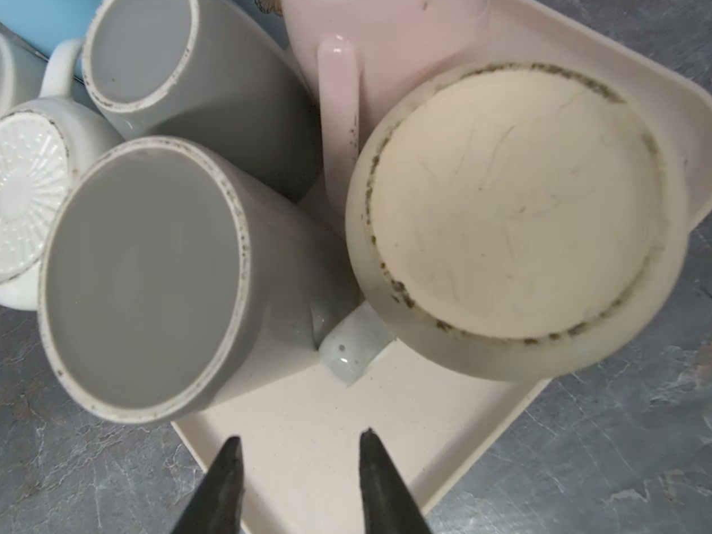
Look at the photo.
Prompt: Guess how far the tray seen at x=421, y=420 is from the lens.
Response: About 7.4 inches.

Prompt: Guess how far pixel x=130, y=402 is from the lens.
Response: About 3.8 inches.

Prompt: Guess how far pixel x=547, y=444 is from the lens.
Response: About 7.1 inches.

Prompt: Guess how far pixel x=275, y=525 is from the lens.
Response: About 7.7 inches.

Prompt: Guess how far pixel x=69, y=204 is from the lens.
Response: About 4.1 inches.

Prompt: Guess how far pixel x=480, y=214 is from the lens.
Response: About 4.1 inches.

